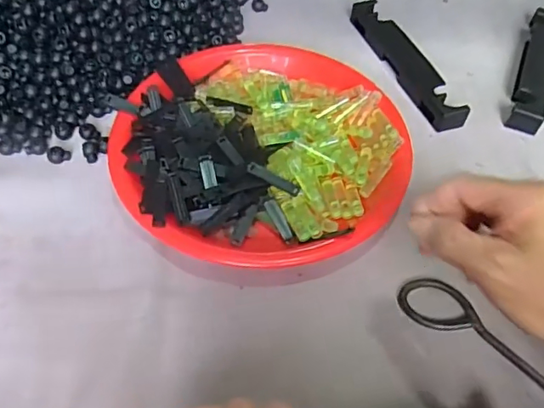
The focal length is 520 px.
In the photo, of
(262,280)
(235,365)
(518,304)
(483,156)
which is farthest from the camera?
(483,156)

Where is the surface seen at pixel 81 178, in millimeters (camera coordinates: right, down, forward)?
(-169, -22, 460)

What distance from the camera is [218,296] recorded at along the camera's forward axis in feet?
1.296

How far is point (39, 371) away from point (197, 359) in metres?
0.107

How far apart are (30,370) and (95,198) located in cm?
15.1

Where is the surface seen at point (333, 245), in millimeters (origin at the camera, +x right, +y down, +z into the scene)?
(47, 32, 405)

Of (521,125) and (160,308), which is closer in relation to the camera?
(160,308)

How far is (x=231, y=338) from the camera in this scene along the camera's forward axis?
0.376m

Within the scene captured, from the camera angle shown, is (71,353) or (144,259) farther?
(144,259)

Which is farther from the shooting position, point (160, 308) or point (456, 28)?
point (456, 28)

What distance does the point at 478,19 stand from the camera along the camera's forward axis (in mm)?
632

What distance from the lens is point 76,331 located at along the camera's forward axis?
1.233 ft

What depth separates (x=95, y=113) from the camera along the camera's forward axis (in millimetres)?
502

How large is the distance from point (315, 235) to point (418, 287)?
88mm

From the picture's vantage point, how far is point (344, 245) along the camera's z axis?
40.2 cm

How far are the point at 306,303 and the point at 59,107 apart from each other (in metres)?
0.298

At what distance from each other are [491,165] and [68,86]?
1.345ft

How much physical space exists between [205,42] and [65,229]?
0.840ft

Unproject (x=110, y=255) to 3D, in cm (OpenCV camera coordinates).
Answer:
(-12.9, 4.1, 41.7)

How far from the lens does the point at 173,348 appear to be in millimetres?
369

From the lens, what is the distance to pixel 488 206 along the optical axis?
0.947ft

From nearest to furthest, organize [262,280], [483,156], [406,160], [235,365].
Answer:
[235,365] < [262,280] < [406,160] < [483,156]

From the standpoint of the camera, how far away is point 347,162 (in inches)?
18.20
